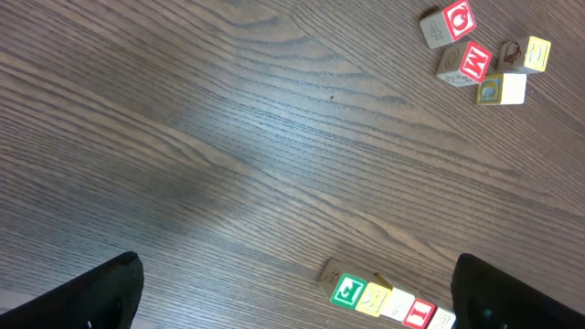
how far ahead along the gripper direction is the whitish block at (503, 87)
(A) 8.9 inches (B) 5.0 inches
A

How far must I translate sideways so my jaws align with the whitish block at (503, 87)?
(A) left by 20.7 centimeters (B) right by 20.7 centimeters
B

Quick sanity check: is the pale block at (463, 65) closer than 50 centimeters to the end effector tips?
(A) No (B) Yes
B

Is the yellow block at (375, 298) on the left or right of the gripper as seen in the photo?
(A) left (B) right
B

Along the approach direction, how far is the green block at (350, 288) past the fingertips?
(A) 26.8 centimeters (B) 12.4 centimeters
B

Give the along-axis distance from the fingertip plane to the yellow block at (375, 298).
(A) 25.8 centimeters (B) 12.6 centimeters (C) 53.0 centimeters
B

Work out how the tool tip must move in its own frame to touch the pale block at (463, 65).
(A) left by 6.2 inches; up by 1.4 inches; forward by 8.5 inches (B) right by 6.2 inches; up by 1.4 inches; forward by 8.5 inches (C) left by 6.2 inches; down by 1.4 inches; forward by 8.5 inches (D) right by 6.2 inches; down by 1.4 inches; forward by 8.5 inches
B

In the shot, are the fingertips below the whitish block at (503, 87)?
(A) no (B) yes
B

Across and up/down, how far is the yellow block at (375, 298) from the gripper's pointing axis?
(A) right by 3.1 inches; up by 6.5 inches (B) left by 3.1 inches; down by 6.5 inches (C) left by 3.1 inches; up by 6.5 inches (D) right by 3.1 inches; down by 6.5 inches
D

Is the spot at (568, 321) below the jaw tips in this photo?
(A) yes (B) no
A

